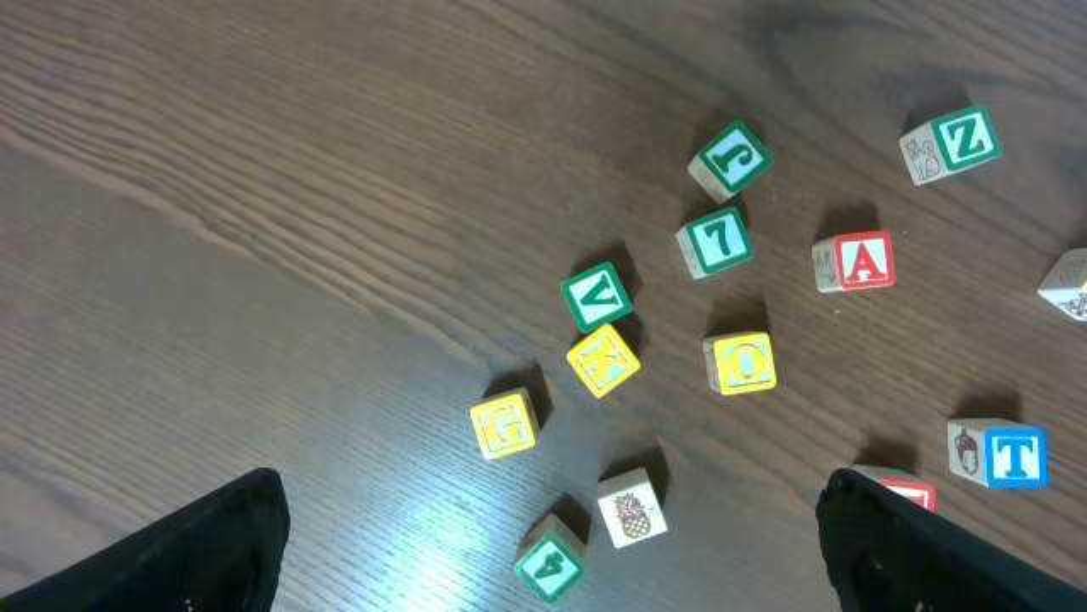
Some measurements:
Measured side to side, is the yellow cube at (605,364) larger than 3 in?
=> no
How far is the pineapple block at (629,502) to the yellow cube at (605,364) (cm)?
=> 7.5 cm
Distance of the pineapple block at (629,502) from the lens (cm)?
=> 29.7 cm
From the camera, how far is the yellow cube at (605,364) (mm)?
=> 299 mm
